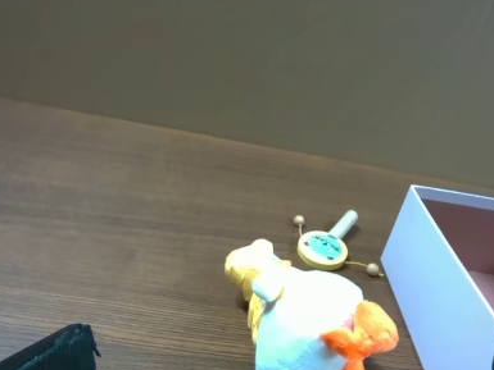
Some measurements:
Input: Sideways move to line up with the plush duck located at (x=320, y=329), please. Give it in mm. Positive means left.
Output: -13
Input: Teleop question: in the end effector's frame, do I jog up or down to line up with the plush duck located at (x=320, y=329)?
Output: down
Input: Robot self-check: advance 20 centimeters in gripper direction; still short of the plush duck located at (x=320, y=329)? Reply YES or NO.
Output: NO.
